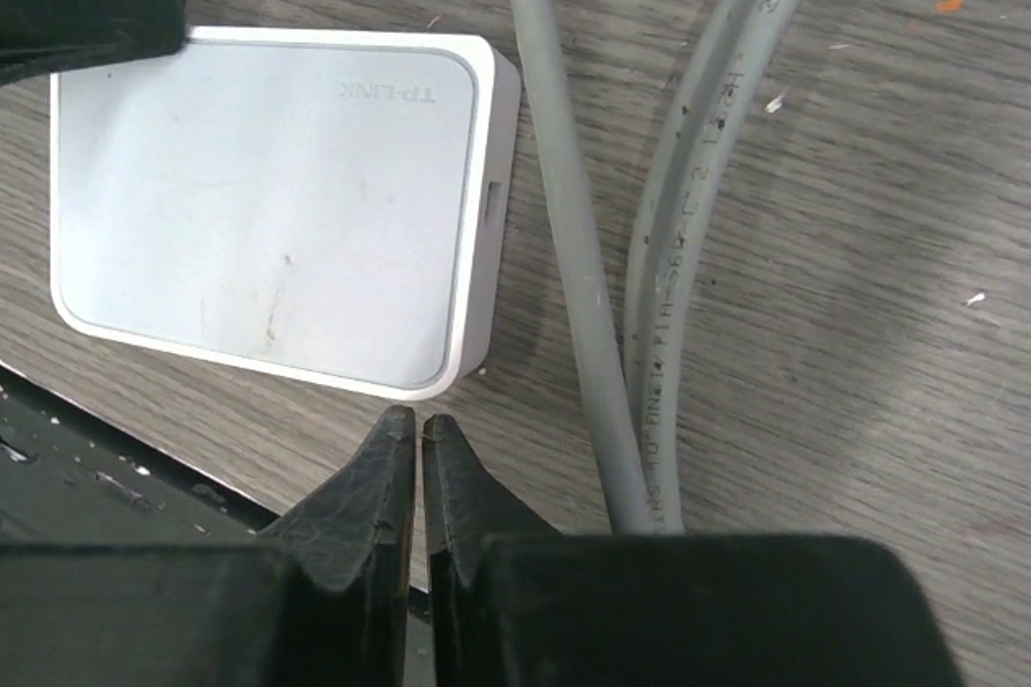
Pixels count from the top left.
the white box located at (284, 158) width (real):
68 mm
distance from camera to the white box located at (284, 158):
140 mm
